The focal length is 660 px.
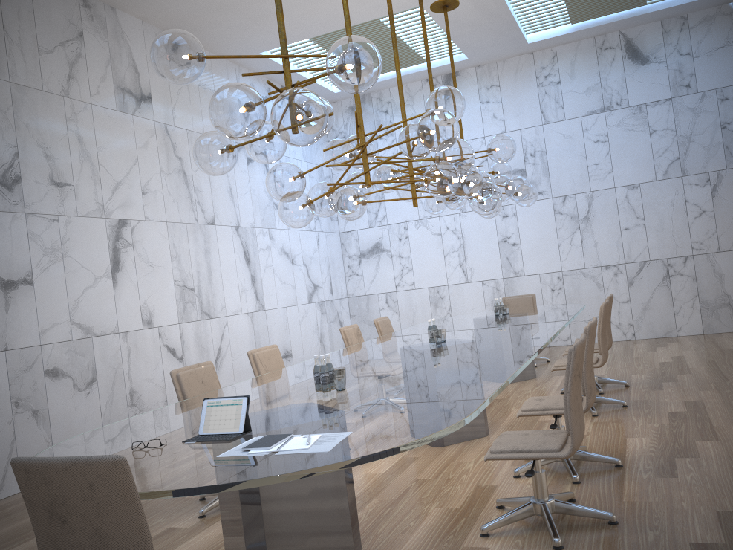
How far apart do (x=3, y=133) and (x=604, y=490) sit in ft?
19.2

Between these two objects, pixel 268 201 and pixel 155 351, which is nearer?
pixel 155 351

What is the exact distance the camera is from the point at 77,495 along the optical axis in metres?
2.09

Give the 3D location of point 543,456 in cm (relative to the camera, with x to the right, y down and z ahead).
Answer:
(91, 93, 337)

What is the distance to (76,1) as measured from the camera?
7136mm

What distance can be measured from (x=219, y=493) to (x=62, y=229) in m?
4.31

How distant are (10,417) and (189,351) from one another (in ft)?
8.38

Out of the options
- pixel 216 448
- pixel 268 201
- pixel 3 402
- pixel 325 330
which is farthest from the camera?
pixel 325 330

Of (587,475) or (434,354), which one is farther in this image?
(434,354)

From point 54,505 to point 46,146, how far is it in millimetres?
5281

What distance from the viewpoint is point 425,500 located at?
4223 millimetres

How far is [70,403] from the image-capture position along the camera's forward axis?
21.0 feet

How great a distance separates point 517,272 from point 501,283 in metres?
0.33

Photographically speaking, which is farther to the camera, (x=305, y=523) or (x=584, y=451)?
(x=584, y=451)

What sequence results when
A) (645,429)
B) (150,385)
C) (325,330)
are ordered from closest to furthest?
1. (645,429)
2. (150,385)
3. (325,330)

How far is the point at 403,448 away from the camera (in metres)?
2.33

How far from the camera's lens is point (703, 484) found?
3.89 meters

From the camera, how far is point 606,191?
10.8 meters

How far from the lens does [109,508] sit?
2064 mm

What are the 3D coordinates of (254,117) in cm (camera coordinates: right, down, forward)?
(-54, -76, 320)

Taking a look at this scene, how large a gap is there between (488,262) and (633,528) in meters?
8.36

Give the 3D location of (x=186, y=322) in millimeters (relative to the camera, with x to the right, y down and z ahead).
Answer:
(-2231, 583, 8149)

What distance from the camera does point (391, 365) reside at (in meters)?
4.66
